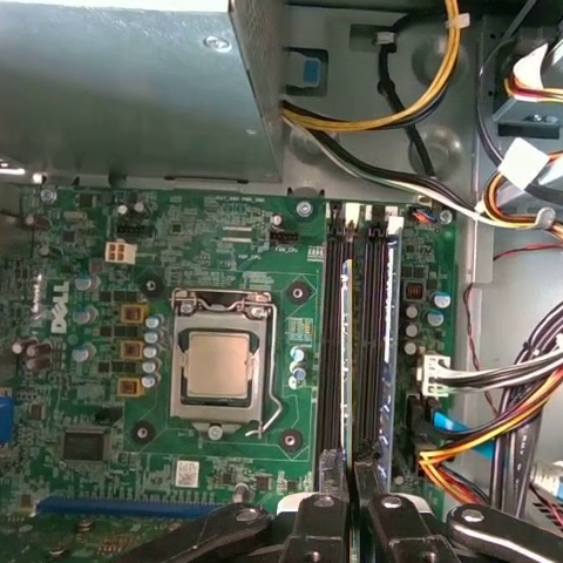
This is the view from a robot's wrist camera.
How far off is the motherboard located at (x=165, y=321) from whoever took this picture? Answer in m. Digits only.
0.235
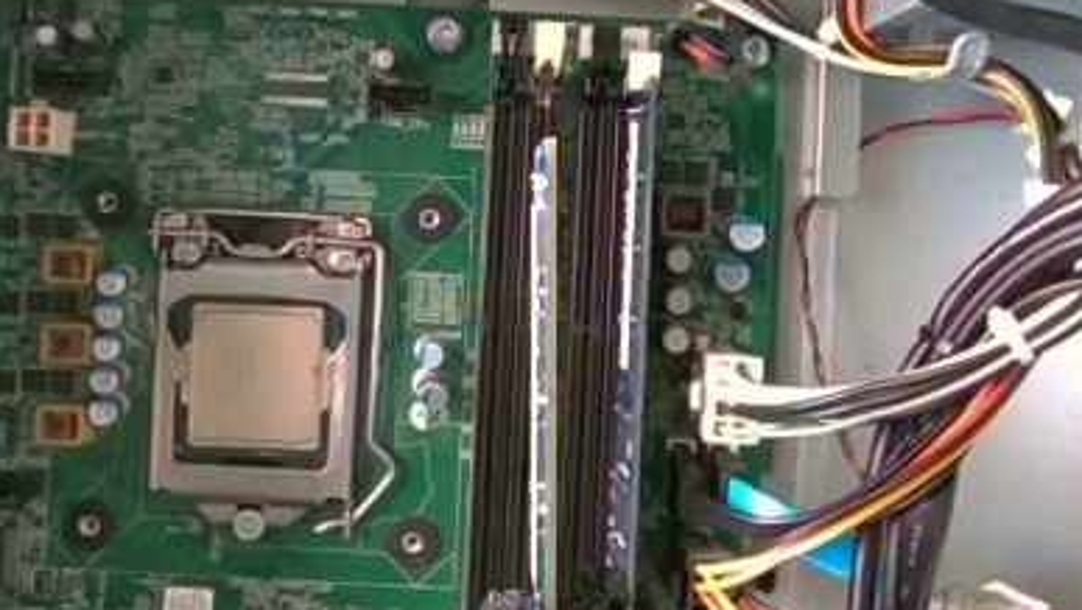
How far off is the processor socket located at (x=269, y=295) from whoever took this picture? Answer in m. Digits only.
0.254
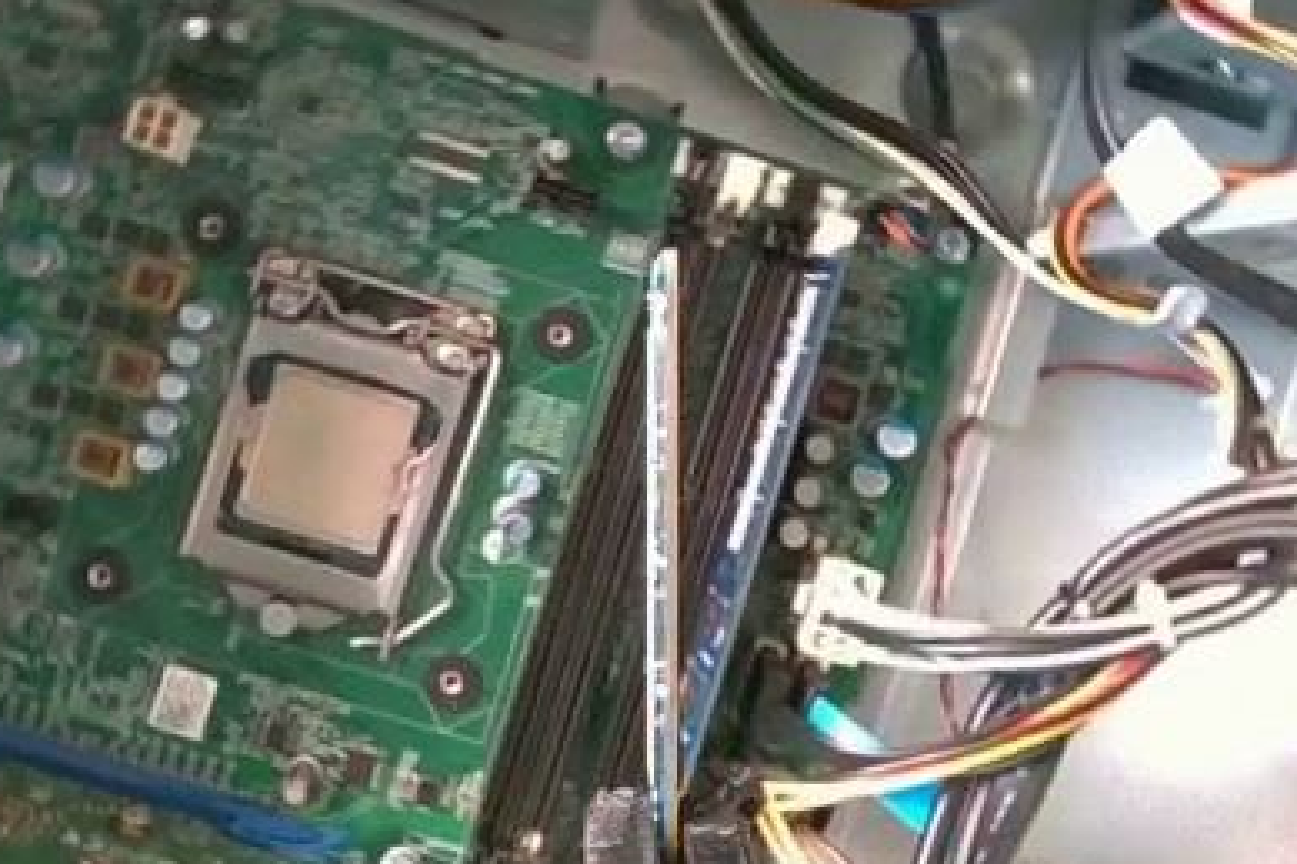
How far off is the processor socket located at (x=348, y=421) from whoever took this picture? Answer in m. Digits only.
0.268
